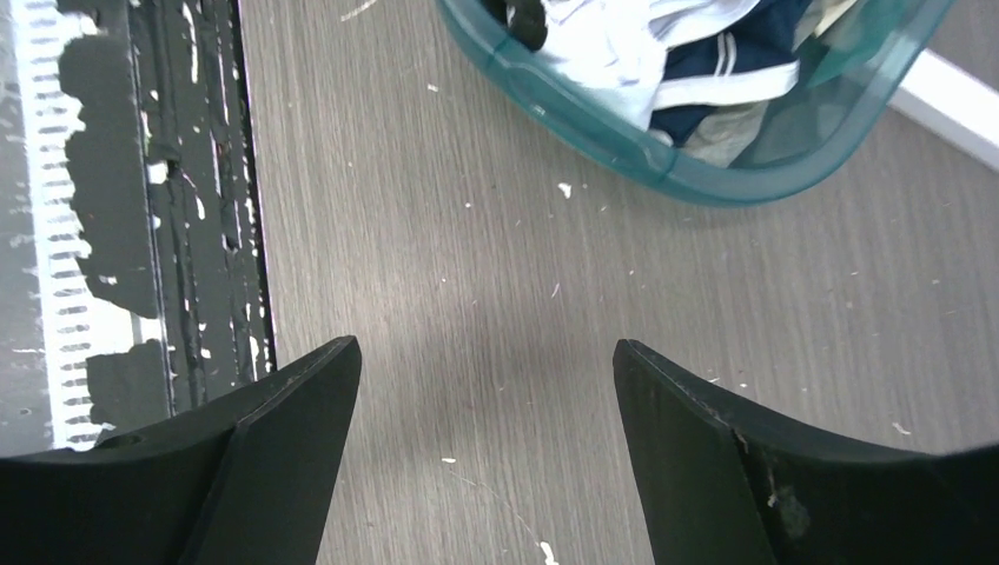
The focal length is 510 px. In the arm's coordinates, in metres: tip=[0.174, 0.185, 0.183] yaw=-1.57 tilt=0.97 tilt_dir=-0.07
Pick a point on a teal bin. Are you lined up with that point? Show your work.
Teal bin: pixel (854, 61)
Where the gripper would land if lowered vertically: (459, 343)
Offset right in the image ≈ 0.215 m
Offset up in the image ≈ 0.157 m
Image right, in the arm's axes = (cos(yaw), sin(yaw)) = (cos(-1.57), sin(-1.57)) = (0.001, -1.000)
Image up, in the arm's axes = (-sin(yaw), cos(yaw)) = (1.000, 0.001)
Move = offset right * image right + offset up * image up = 0.215 * (0.001, -1.000) + 0.157 * (1.000, 0.001) = (0.157, -0.215) m
Goal = tip + move = (0.174, 0.185) + (0.157, -0.215) = (0.331, -0.030) m
Distance to move = sqrt(0.157^2 + (-0.215)^2) = 0.266 m
Lined up (within 0.02 m)? 0.266 >= 0.02, so no
